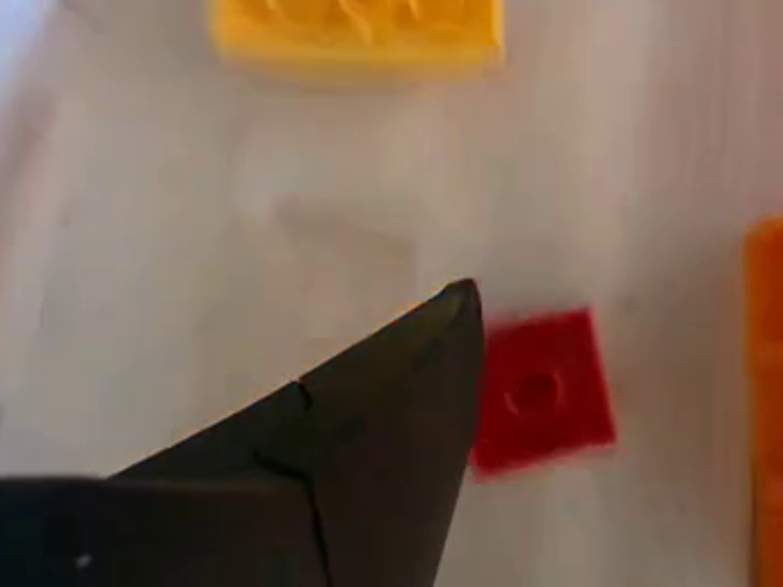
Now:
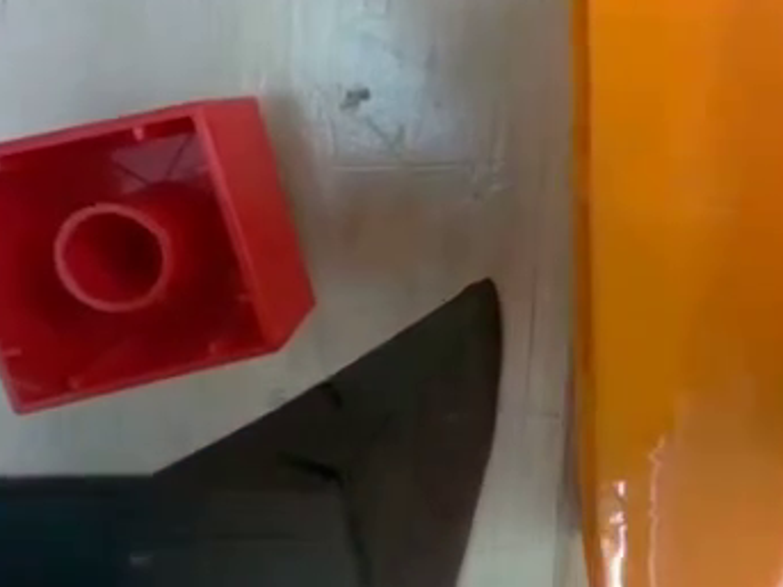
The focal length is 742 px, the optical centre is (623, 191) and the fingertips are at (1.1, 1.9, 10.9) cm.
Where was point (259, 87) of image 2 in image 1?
[583, 301]
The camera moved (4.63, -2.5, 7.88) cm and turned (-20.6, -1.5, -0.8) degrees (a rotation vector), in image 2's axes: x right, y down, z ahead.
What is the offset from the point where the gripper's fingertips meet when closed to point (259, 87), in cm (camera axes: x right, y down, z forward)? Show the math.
In image 1: (583, 301)
Lens distortion: small
Without the rotation = (583, 301) rotated by (20.6, 1.5, 0.8) degrees = (603, 31)
Parallax in x = 603 − 259 = 344 px
Pixels from centre = 603 − 623 = -20 px
Depth = (focal length × move right − pixels from centre × move ahead) ÷ parallax = (742 × 4.63 − (-20) × 7.88) ÷ 344 = (3435.46 − (-157.6)) ÷ 344 = 3593.06 ÷ 344 = 10.4 cm
Right of the camera = (x − centre x) × depth ÷ focal length = (259 − 623) × 10.4 ÷ 742 = -5.1 cm
Down from the camera = (y − centre y) × depth ÷ focal length = (87 − 191) × 10.4 ÷ 742 = -1.5 cm
From the fingertips = (right, down, depth) − fingertips = (-5.1, -1.5, 10.4) − (1.1, 1.9, 10.9) = (-6.2, -3.4, -0.5) cm
Between the fingers? no
